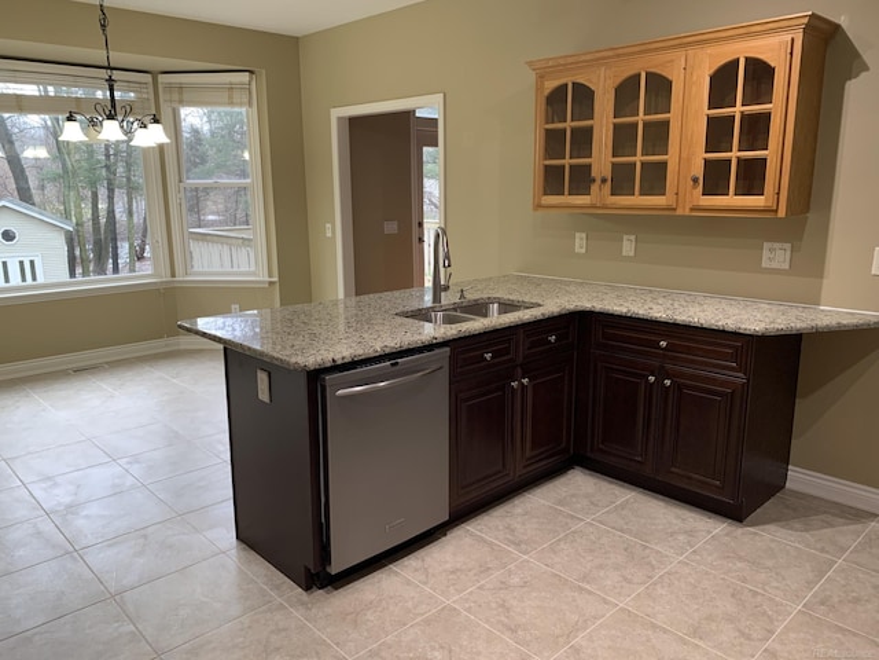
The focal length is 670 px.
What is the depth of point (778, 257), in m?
3.14
